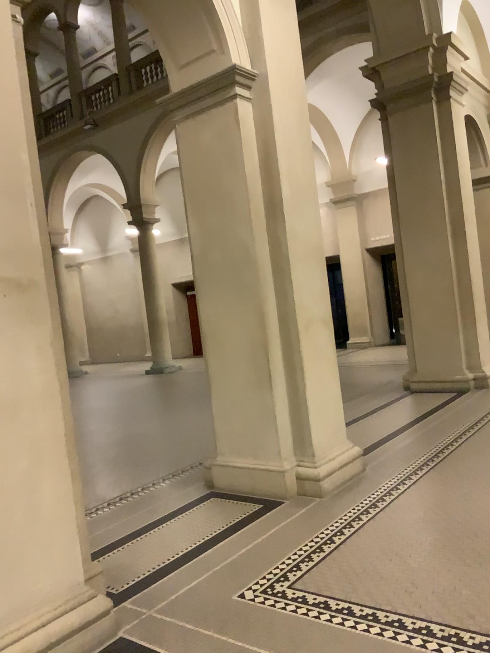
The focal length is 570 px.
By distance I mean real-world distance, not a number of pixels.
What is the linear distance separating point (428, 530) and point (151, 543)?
1.70 meters

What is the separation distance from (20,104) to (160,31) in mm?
2240

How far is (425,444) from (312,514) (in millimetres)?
1611

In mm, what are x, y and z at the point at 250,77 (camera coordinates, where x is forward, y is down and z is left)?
(4346, -1907, -47)

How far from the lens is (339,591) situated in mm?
2801

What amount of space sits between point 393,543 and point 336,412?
1.51m

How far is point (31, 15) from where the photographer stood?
288cm

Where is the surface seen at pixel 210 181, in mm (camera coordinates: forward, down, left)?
(4461, -1134, 267)

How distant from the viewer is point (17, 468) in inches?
97.1

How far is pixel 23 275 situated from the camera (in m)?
2.54

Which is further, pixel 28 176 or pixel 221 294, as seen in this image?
pixel 221 294

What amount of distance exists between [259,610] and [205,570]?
22.1 inches

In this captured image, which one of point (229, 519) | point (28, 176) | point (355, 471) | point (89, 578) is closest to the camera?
point (28, 176)

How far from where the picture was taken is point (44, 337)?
260 centimetres

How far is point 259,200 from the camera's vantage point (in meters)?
4.32

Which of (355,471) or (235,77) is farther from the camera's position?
(355,471)

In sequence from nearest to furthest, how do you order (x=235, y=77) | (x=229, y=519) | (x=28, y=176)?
(x=28, y=176) → (x=229, y=519) → (x=235, y=77)

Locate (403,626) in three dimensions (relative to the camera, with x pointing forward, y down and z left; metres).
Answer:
(2.45, 1.28, -0.68)

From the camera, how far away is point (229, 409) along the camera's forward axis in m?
4.57

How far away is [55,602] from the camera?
256 centimetres

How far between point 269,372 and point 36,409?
2.17 meters

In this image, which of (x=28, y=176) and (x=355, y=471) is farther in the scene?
(x=355, y=471)

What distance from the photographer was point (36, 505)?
8.27 ft
